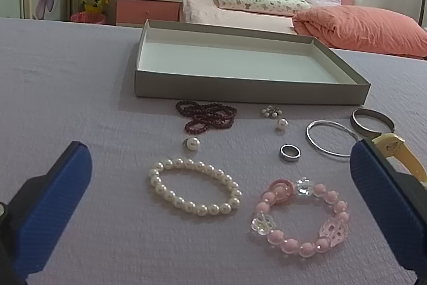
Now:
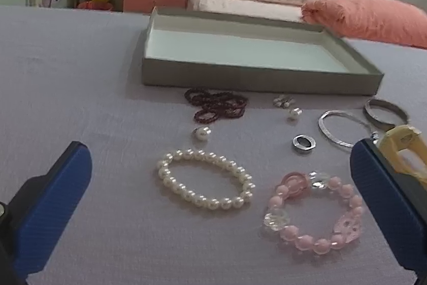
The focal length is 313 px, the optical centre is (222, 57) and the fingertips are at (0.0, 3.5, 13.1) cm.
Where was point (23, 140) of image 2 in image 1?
[21, 148]
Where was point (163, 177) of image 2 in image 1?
[155, 185]
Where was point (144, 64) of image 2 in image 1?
[137, 77]
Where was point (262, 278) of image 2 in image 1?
[250, 278]
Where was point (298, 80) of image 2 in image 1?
[286, 91]
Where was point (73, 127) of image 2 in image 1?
[69, 134]
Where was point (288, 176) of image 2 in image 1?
[275, 183]
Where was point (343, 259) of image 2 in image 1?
[328, 262]
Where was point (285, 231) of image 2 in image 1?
[271, 235]
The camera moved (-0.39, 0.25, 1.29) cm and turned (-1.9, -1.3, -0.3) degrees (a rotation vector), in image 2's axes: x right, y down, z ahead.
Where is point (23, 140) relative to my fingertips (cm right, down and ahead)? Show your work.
Match in image 1: (21, 148)
Lens distortion: too large to triangulate
Depth ≈ 23.3 cm
Right of the camera ≈ -17.9 cm
Down from the camera ≈ 7.5 cm
Offset = (right, down, depth) - fingertips = (-17.9, 7.5, 23.3) - (0.0, 3.5, 13.1) = (-17.9, 4.0, 10.2) cm
Is that point where the fingertips would close? no
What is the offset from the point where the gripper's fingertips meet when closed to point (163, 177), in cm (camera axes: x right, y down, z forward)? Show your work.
Match in image 1: (155, 185)
Lens distortion: too large to triangulate
Depth ≈ 23.0 cm
Right of the camera ≈ -4.7 cm
Down from the camera ≈ 9.4 cm
Offset = (right, down, depth) - fingertips = (-4.7, 9.4, 23.0) - (0.0, 3.5, 13.1) = (-4.7, 5.9, 9.9) cm
Is that point where the fingertips would close? no
